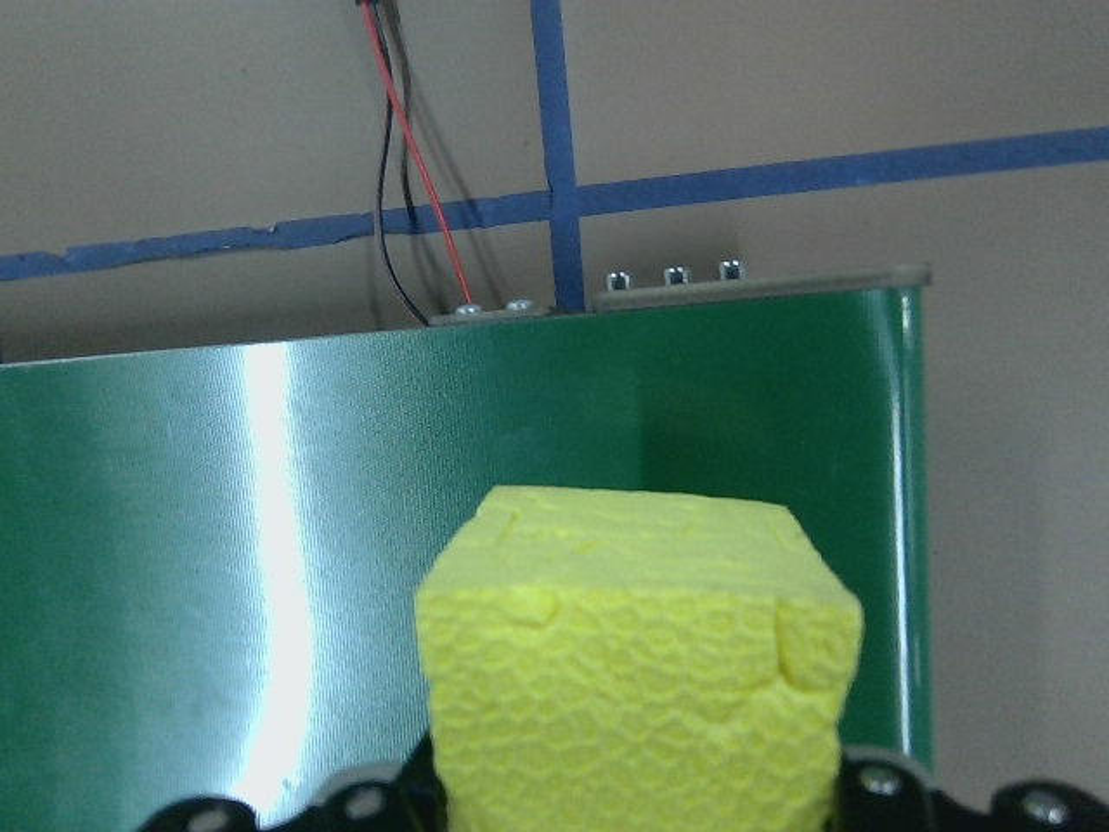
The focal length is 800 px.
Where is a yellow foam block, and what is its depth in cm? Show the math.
Pixel: (642, 657)
Endpoints: (423, 659), (856, 659)
Size in the image = 856 − 423 = 433 px
True size ≈ 6.0 cm
Depth = focal length × true size / size in the image = 800 × 6.0 / 433 = 11.1 cm
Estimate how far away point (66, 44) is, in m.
0.295
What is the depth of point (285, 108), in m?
0.280
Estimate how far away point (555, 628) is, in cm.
11.2
